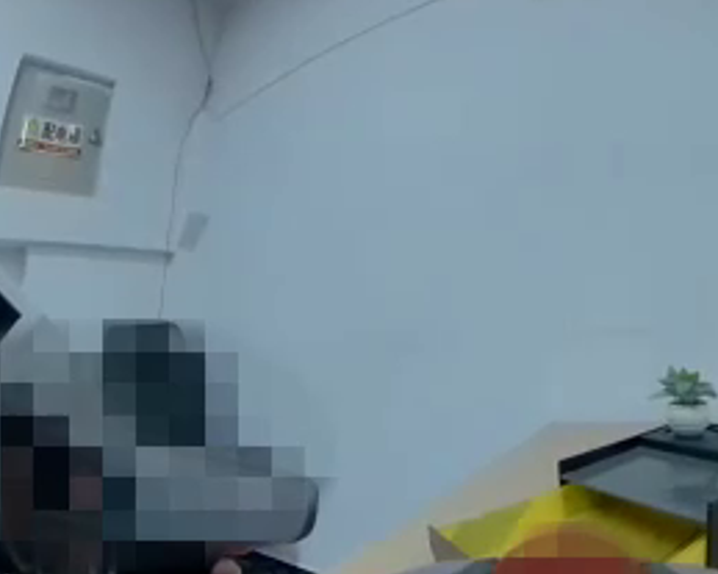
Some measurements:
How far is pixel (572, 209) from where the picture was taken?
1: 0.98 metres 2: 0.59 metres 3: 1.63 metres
1: 0.98 metres
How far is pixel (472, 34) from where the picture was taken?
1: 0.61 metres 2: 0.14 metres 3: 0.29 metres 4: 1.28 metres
4: 1.28 metres
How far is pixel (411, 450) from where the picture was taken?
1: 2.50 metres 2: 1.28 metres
2: 1.28 metres
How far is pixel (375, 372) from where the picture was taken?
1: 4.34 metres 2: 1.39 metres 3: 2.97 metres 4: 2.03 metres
2: 1.39 metres
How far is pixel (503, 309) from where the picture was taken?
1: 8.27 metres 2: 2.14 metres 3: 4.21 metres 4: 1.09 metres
4: 1.09 metres
